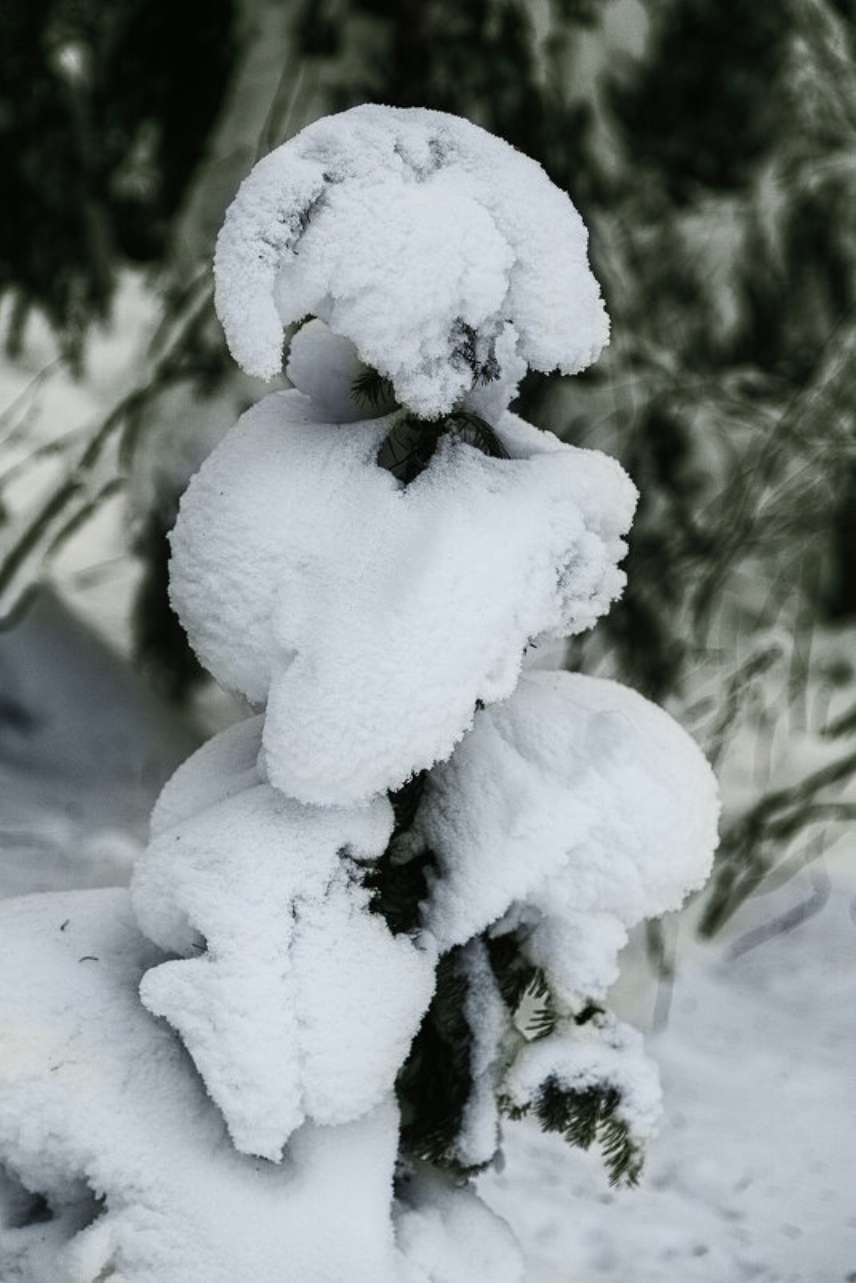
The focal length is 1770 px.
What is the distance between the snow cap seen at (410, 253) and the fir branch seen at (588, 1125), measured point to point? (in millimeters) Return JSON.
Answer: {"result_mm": 607}
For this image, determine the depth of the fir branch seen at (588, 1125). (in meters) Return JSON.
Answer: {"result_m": 1.233}
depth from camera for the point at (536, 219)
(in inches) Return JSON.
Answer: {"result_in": 43.9}
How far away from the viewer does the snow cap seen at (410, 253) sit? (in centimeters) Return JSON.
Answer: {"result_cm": 107.8}
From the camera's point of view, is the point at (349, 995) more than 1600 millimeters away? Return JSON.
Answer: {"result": false}
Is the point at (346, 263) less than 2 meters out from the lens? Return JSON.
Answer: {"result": true}
